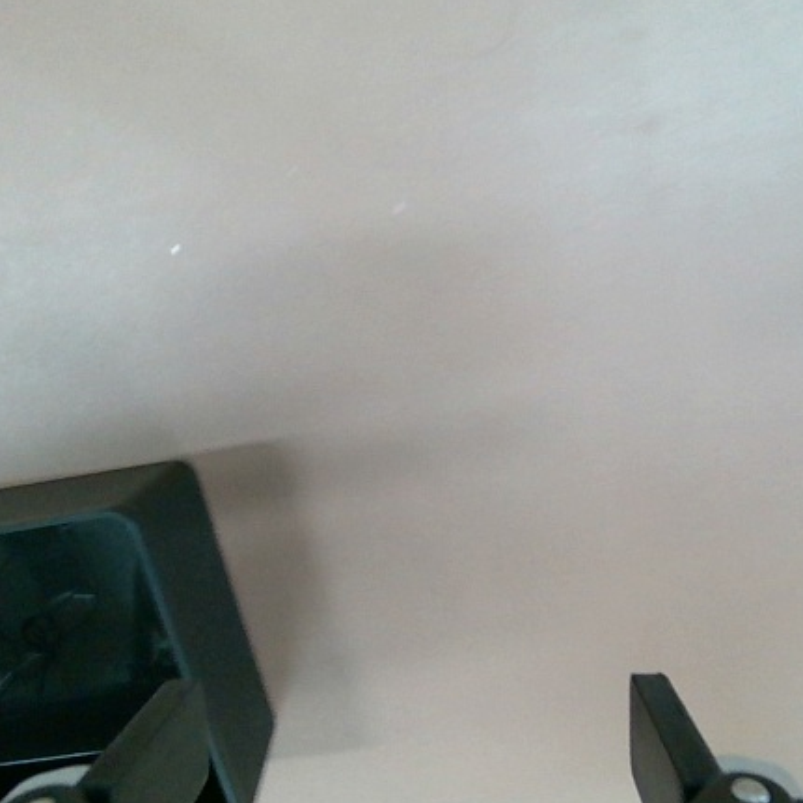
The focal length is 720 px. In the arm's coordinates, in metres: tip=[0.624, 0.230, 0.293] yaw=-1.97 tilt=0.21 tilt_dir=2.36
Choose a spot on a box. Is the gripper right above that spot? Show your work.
Box: at (211, 612)
Spot straight below the gripper: (481, 376)
Gap right in the picture ≈ -0.167 m
Gap up in the picture ≈ -0.137 m
Picture right, in the arm's axes = (cos(yaw), sin(yaw)) = (cos(-1.97), sin(-1.97)) = (-0.389, -0.921)
Picture up, in the arm's axes = (-sin(yaw), cos(yaw)) = (0.921, -0.389)
Move = gap right * picture right + gap up * picture up = -0.167 * (-0.389, -0.921) + (-0.137) * (0.921, -0.389) = (-0.061, 0.207) m
Target = tip + move = (0.624, 0.230) + (-0.061, 0.207) = (0.563, 0.437) m
Distance to move = sqrt((-0.061)^2 + 0.207^2) = 0.216 m
Lined up (within 0.02 m)? 0.216 >= 0.02, so no
